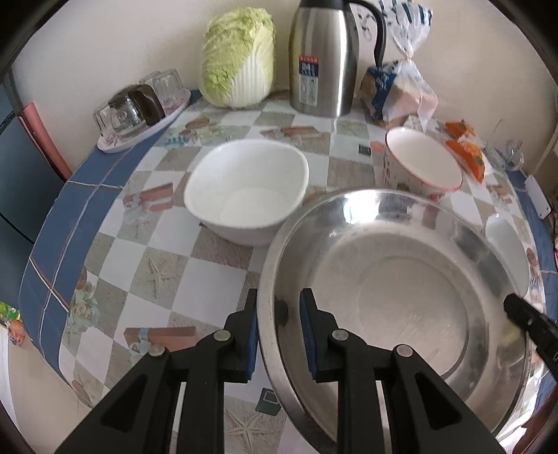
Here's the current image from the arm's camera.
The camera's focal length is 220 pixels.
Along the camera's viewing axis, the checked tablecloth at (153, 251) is 0.222 meters out.
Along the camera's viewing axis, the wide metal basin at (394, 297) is 0.148 meters out.
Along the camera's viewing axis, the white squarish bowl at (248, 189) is 0.259 meters out.
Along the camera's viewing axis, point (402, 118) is 0.286 meters out.
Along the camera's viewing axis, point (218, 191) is 0.232 meters out.
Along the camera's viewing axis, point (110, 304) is 0.191 meters out.
